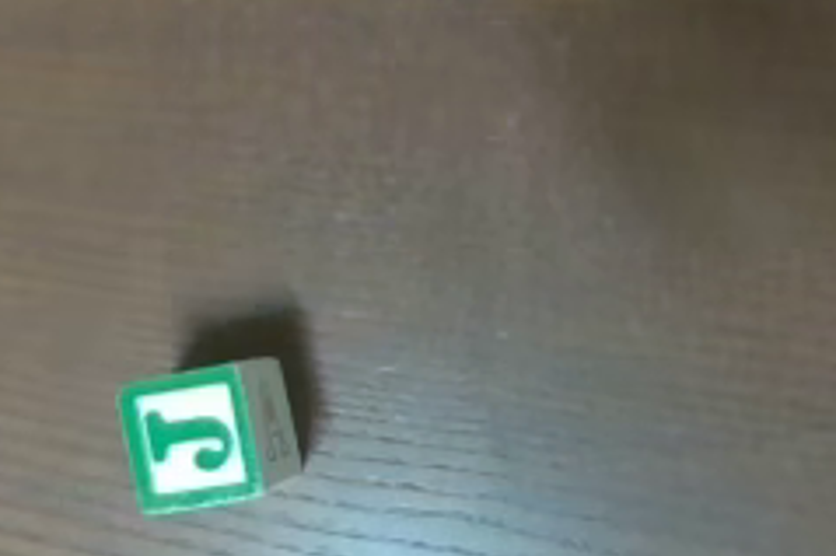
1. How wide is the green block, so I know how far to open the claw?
38 mm.
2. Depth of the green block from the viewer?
245 mm.
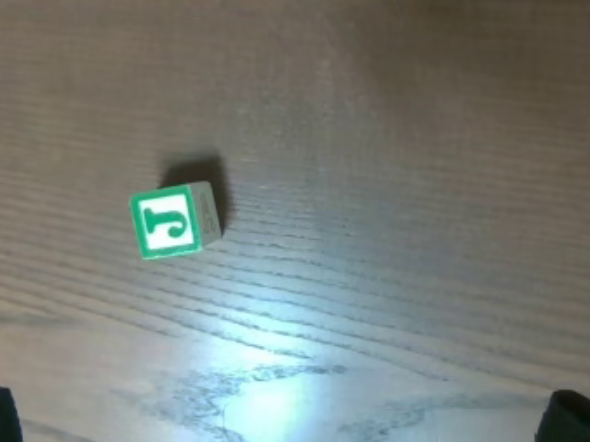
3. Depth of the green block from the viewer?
247 mm.
